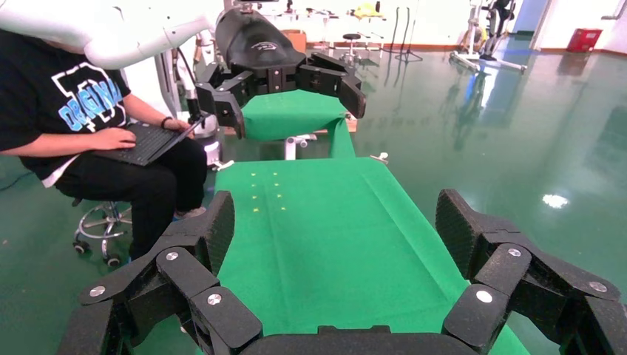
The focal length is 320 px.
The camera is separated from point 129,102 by 125.0cm.
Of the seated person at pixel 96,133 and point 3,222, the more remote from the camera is point 3,222.
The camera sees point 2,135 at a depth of 84.8cm.
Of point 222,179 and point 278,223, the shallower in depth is point 278,223.
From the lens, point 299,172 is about 101.3cm away.
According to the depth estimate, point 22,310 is 112.3cm from the camera.
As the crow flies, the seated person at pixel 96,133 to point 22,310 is 68.6cm.
